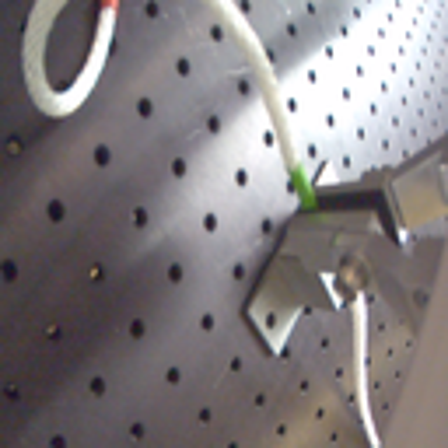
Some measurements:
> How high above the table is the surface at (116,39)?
0.0 centimeters
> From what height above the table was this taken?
14.4 centimeters
